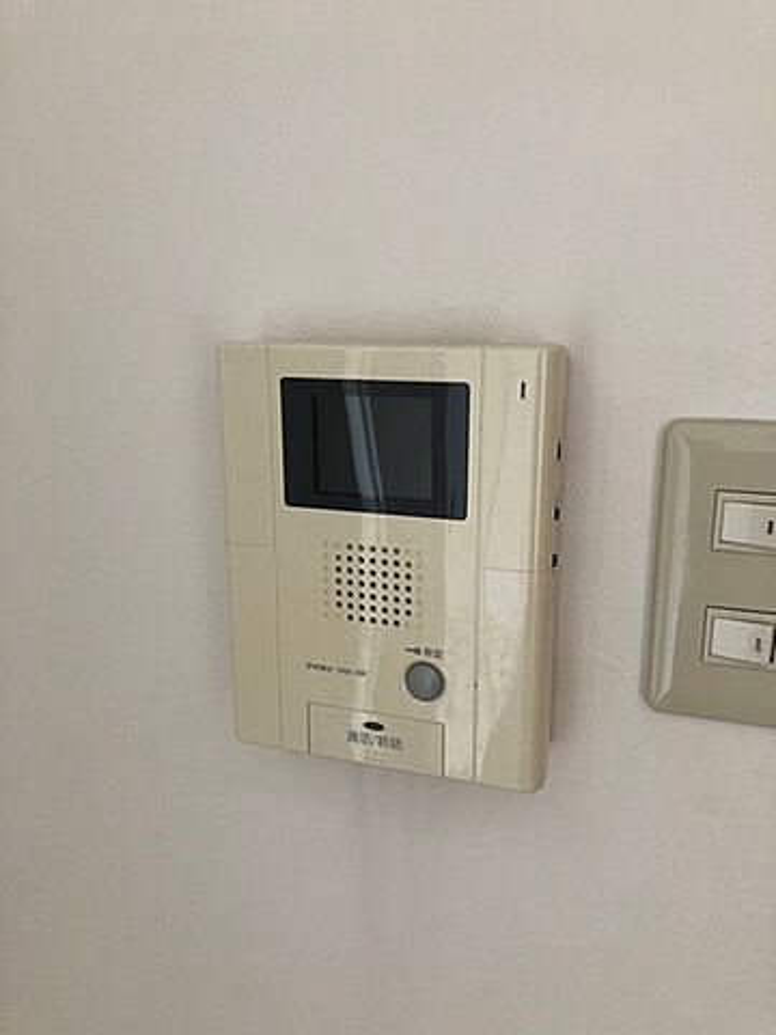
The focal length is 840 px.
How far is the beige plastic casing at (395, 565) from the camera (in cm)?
35.3
